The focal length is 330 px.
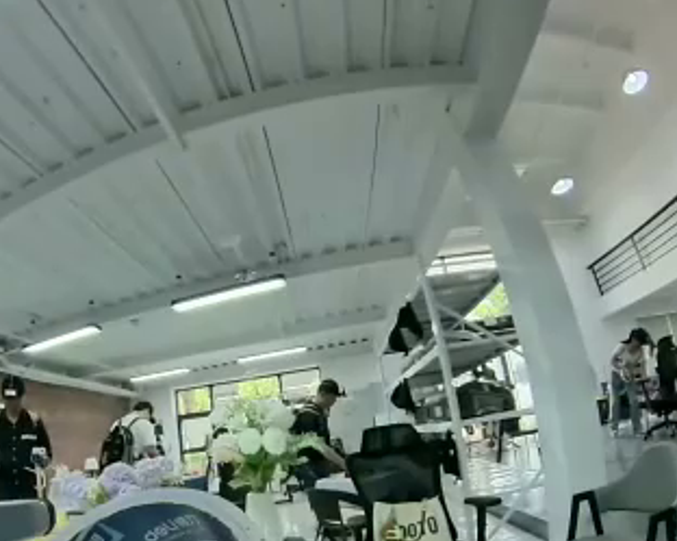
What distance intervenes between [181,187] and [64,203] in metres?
0.888

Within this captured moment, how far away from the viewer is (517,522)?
1839mm

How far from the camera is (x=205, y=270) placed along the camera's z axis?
330.3cm

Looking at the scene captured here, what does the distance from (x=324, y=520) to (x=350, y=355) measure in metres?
2.722

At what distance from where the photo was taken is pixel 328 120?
2.181 m

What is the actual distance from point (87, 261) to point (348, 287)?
3.022m

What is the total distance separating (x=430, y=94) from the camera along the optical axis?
1.935 metres

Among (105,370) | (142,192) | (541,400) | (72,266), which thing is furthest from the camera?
(105,370)

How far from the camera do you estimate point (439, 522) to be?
1.218 m

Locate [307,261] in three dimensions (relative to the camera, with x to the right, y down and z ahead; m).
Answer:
(-0.327, -0.098, 3.552)

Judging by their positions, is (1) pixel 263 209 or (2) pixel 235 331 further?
(2) pixel 235 331

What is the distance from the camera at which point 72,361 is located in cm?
370.1

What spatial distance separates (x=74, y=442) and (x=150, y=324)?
6.668ft

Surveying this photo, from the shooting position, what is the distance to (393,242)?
144.53 inches

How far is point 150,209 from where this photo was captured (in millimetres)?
2371

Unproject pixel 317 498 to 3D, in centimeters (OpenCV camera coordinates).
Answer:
(-8.7, 164.3, 201.6)

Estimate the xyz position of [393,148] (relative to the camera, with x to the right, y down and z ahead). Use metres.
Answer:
(0.412, -0.889, 2.522)

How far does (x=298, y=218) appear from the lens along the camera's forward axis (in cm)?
299.8

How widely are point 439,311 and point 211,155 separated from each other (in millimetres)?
1753

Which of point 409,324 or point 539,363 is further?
point 409,324

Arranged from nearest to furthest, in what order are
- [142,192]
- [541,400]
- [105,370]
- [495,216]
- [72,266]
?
1. [541,400]
2. [495,216]
3. [142,192]
4. [72,266]
5. [105,370]

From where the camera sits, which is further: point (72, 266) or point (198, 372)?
point (198, 372)

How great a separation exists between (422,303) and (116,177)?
86.81 inches
